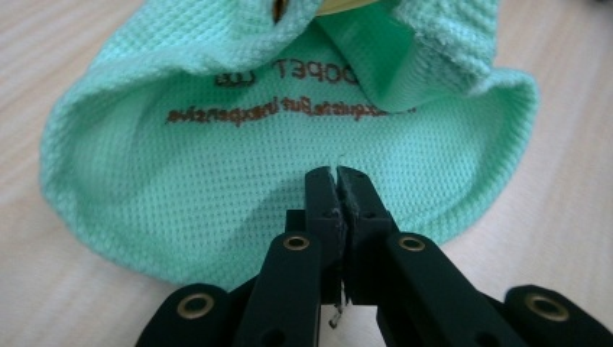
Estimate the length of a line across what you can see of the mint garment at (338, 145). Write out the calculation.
Actual size ≈ 14.9 cm
Opposite edges: (42, 145), (525, 145)
Size in pixels = 525 − 42 = 483 px
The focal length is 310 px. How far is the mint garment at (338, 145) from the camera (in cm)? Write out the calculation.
Depth = focal length × actual size ÷ size in pixels = 310 × 14.9 ÷ 483 = 9.6 cm
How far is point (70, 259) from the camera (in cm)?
9.8
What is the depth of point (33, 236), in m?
0.10
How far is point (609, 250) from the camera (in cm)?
12.3
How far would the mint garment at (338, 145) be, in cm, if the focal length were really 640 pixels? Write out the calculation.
Depth = focal length × actual size ÷ size in pixels = 640 × 14.9 ÷ 483 = 19.7 cm
